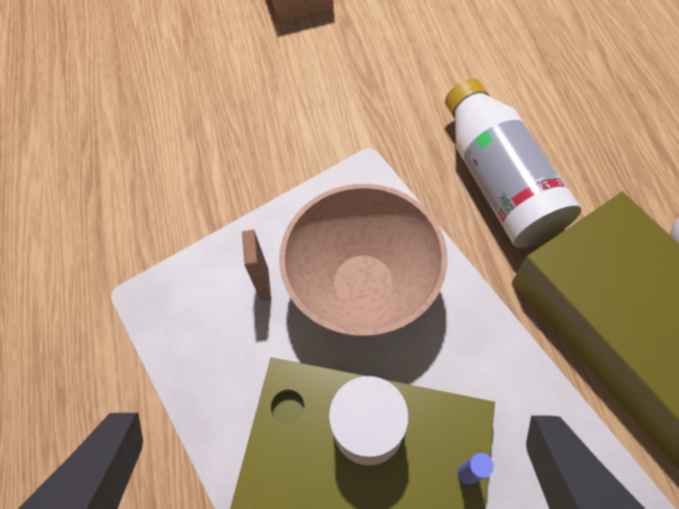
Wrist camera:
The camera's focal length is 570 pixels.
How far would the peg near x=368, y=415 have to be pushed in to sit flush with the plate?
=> 1.6 inches
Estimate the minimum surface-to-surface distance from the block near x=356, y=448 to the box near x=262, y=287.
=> 1.8 inches
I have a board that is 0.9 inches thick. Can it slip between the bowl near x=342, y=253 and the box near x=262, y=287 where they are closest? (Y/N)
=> N
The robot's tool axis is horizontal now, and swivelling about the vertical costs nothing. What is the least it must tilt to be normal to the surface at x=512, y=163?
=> 69°
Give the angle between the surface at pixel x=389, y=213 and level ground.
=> 60°
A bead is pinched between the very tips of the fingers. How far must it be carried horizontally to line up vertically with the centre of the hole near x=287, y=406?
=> 2.4 inches
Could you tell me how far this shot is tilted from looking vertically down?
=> 26°
